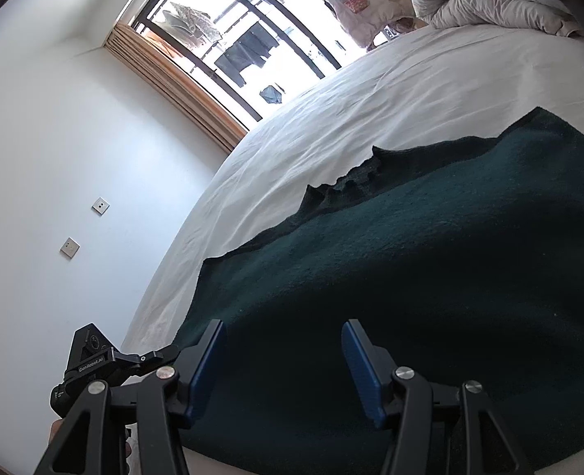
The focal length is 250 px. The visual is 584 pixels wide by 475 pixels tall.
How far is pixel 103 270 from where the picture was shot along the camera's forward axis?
1055 millimetres

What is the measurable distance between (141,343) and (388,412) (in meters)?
0.490

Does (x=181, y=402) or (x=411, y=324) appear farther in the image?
(x=411, y=324)

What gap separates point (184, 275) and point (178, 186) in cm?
147.3

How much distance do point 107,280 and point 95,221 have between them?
13.98 inches

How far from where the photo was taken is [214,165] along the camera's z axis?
6.946ft

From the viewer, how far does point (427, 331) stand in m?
0.119

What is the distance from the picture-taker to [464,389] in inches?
2.25

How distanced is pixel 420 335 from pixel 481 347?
39 mm

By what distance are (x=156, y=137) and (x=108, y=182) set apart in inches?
24.97

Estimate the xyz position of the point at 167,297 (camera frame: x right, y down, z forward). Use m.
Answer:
(-0.250, 0.117, 0.447)

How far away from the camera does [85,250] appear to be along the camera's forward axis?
100.6 centimetres

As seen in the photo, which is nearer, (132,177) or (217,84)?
(132,177)

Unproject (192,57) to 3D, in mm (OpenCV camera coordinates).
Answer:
(-993, -1904, 1961)

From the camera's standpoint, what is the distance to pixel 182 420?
0.183ft

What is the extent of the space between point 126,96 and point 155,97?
1.037 ft

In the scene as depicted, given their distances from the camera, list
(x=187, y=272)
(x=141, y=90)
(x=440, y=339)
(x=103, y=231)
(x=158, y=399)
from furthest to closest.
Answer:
1. (x=141, y=90)
2. (x=103, y=231)
3. (x=187, y=272)
4. (x=440, y=339)
5. (x=158, y=399)

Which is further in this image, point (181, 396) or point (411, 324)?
point (411, 324)

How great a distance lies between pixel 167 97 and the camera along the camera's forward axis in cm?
185.7

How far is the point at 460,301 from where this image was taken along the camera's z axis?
0.113 m

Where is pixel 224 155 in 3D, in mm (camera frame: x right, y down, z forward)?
(-641, -798, 2264)

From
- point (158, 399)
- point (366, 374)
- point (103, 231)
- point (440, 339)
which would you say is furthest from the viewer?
point (103, 231)

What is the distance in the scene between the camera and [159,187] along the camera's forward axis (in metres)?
1.569
